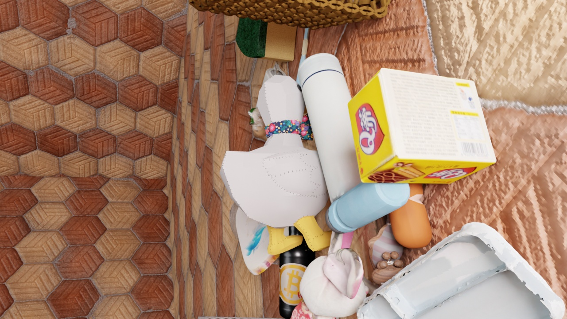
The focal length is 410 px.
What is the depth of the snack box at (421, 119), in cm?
36.7
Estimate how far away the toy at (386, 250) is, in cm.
46.2
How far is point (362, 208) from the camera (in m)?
0.41
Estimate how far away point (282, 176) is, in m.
0.52
